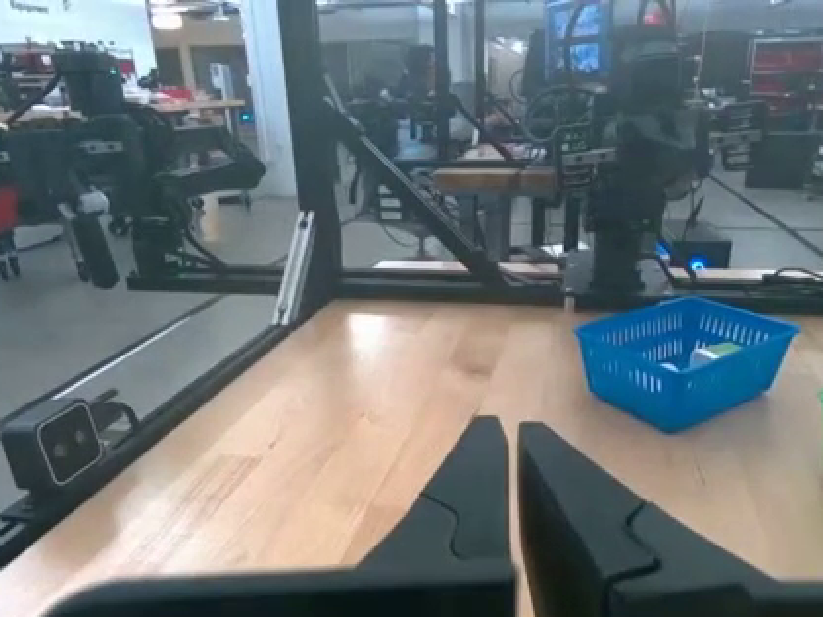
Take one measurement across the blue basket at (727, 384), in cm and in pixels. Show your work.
True size ~ 17.0 cm
Edge pixels: (591, 388), (799, 331)
Apparent size = sqrt((799 - 591)**2 + (388 - 331)**2) = 216 px
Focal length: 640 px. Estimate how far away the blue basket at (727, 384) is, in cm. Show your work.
Distance = focal length * true size / apparent size = 640 * 17.0 / 216 = 50.4 cm
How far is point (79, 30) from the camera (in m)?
3.641
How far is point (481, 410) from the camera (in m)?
0.513
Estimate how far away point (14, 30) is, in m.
3.341
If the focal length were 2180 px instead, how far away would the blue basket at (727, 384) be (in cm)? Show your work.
Distance = focal length * true size / apparent size = 2180 * 17.0 / 216 = 171.6 cm
